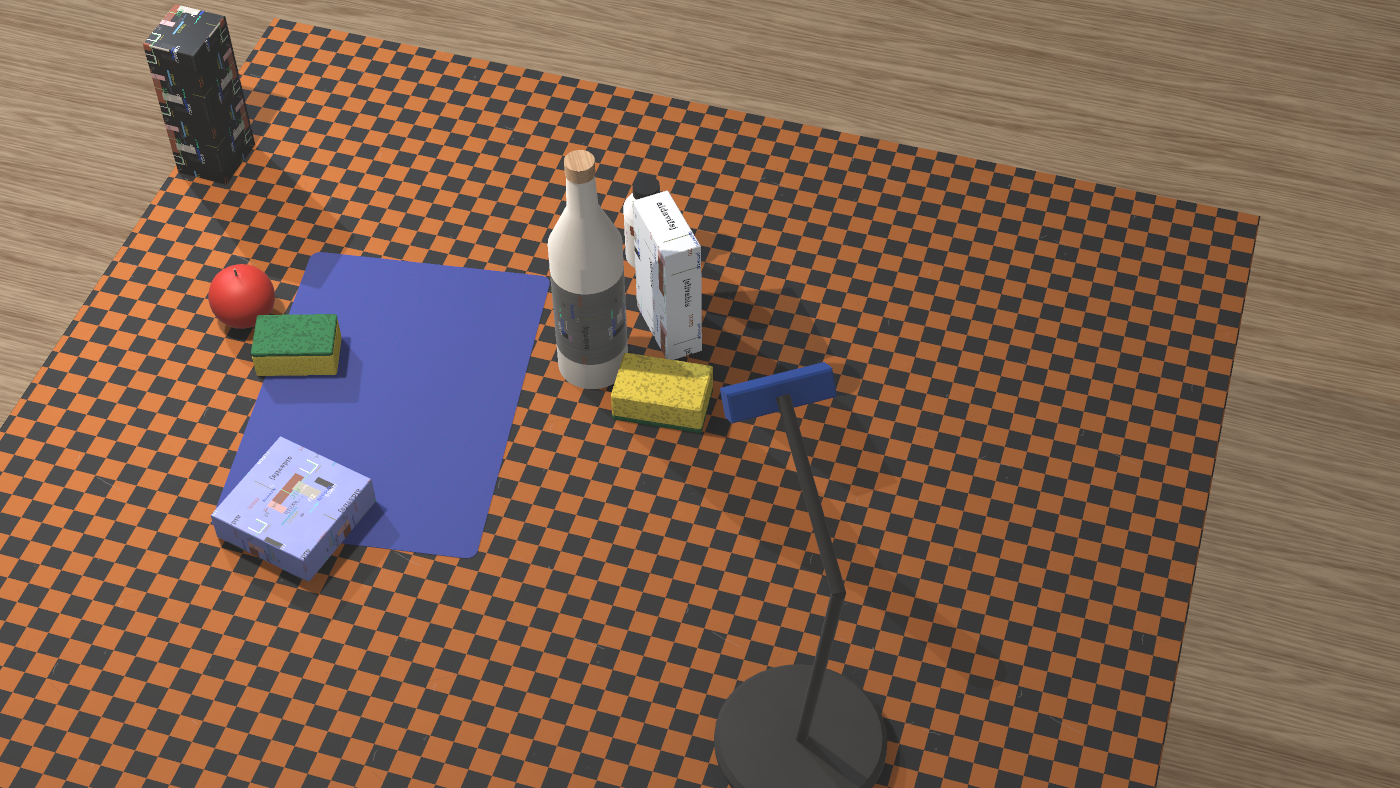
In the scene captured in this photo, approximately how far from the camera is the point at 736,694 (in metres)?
1.952

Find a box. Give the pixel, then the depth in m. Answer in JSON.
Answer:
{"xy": [294, 508], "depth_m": 2.069}

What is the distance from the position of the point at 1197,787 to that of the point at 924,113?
1.367m

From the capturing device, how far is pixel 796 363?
7.346ft

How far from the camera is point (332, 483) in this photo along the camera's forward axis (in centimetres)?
208.9

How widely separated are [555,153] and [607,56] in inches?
52.82

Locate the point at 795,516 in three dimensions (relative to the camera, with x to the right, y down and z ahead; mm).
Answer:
(97, 125, 2107)

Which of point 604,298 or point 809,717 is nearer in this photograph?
point 809,717

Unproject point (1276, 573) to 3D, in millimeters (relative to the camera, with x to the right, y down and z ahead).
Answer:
(841, 262, 3015)

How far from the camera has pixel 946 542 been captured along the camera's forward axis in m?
2.085

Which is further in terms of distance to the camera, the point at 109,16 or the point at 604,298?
the point at 109,16

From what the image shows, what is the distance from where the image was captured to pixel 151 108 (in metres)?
3.671

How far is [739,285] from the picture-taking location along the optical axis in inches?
91.08

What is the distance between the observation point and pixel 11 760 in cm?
193.2

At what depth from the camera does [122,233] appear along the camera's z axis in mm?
3473

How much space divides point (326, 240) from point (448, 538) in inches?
17.89

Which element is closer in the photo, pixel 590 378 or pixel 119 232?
pixel 590 378
